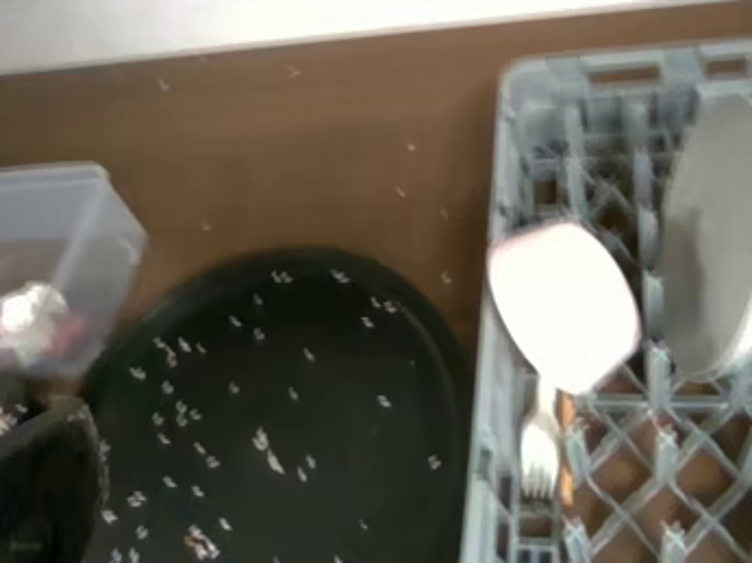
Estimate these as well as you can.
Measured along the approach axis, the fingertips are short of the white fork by 29.8 cm.
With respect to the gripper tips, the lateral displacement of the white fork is 7.1 cm to the right.
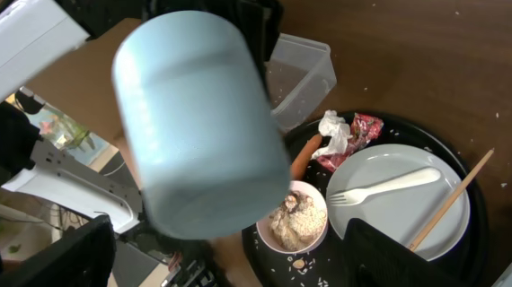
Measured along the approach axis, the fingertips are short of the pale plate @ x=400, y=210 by 26.9 cm.
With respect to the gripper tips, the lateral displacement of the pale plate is 26.0 cm to the right.
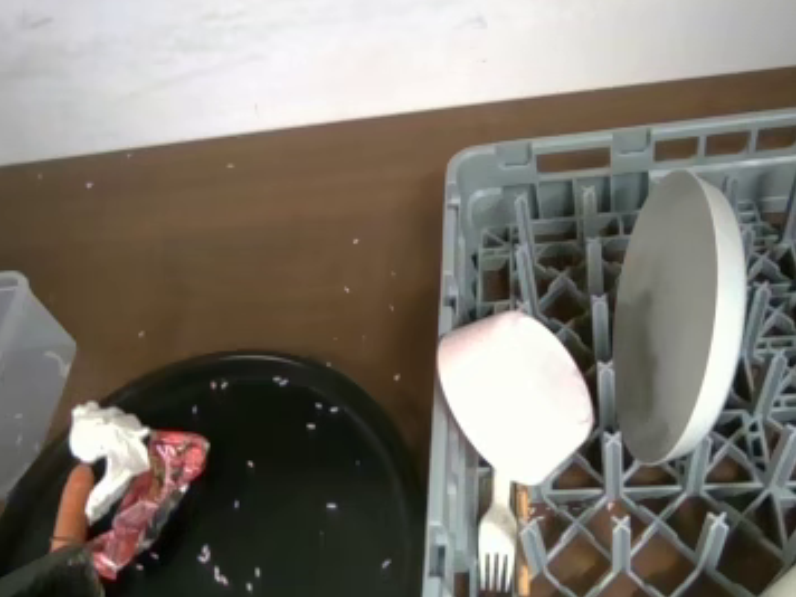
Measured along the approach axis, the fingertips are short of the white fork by 32.4 cm.
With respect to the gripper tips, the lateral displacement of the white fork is 3.5 cm to the right.
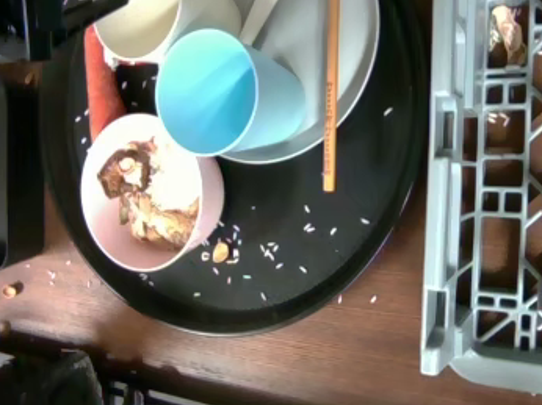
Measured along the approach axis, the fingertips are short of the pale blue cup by 28.4 cm.
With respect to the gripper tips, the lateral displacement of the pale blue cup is 7.9 cm to the left.
